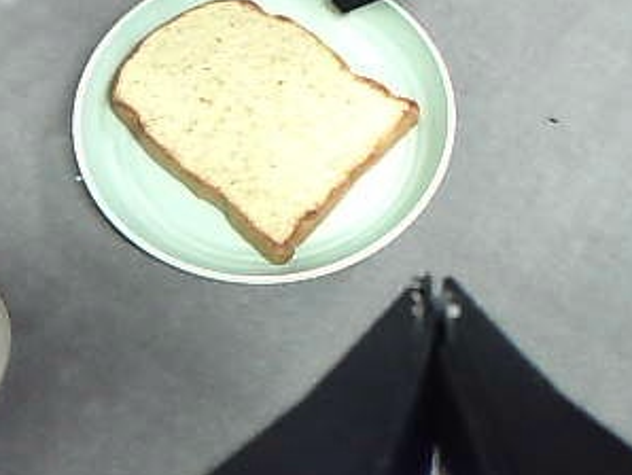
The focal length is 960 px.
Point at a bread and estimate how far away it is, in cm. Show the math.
Position in the image: (240, 102)
Edge pixels: (187, 184), (317, 38)
Size in the image = sqrt((317 - 187)^2 + (184 - 38)^2) = 195 px
Real size: about 10.9 cm
Depth = focal length * real size / size in the image = 960 * 10.9 / 195 = 53.7 cm
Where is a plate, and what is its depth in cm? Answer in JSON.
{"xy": [378, 39], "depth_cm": 56.9}
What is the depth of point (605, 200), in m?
0.53
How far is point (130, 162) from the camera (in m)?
0.51
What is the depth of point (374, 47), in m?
0.56
